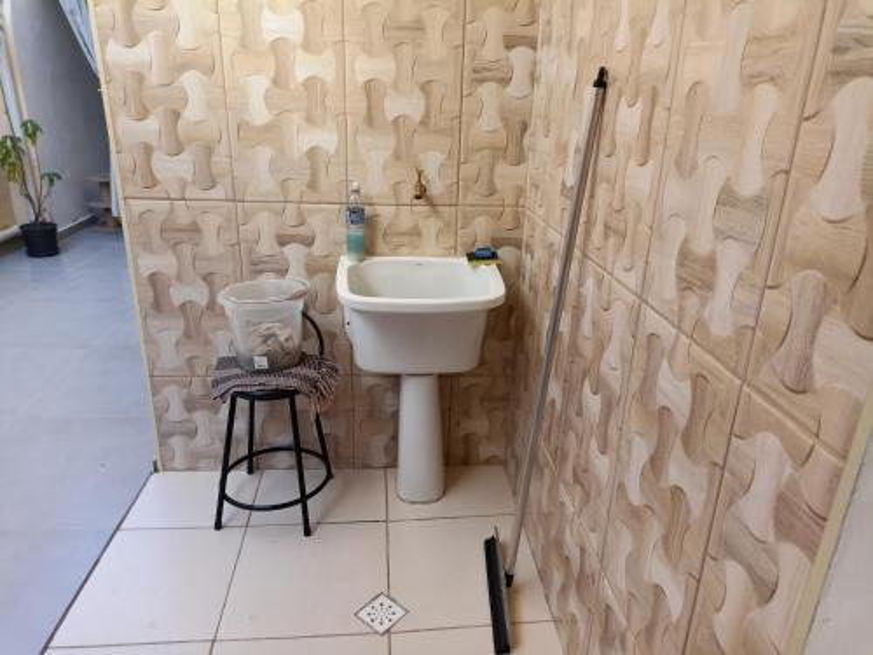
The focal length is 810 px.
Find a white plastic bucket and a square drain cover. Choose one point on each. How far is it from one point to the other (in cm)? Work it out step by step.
White plastic bucket: pixel (266, 322), depth: about 233.8 cm
Square drain cover: pixel (381, 613), depth: about 214.7 cm
Offset in the image plane: about 85.3 cm
Depth offset = 233.8 - 214.7 = 19.1 cm
Total distance = sqrt(offset in the image plane^2 + depth offset^2) = sqrt(85.3^2 + 19.1^2) = 87.4 cm
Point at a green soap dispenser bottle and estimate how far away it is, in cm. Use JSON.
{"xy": [355, 224], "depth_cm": 243.5}
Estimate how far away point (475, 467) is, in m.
2.83
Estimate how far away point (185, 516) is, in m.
2.48
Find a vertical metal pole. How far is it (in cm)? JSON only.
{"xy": [556, 320], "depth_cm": 193.3}
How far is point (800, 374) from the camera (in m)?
1.21
